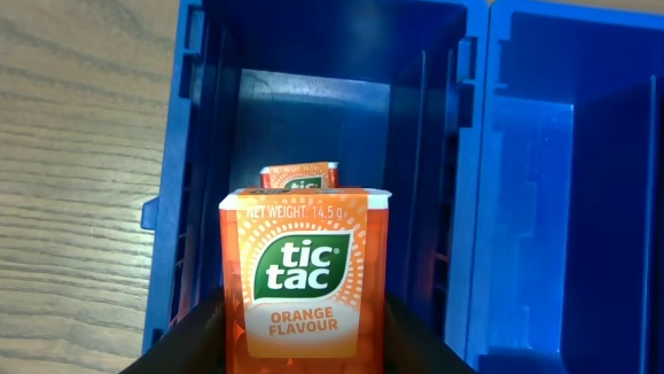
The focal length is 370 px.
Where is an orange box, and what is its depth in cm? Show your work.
Location: (303, 235)
Edge pixels: (224, 283), (384, 283)
Span in pixels = 384 - 224 = 160 px
Actual span ~ 3.5 cm
Depth = focal length * actual span / span in pixels = 370 * 3.5 / 160 = 8.1 cm
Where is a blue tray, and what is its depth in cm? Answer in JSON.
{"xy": [336, 69], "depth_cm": 18.4}
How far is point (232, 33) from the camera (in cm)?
15.3
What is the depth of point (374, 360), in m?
0.077
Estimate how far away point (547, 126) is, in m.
0.199
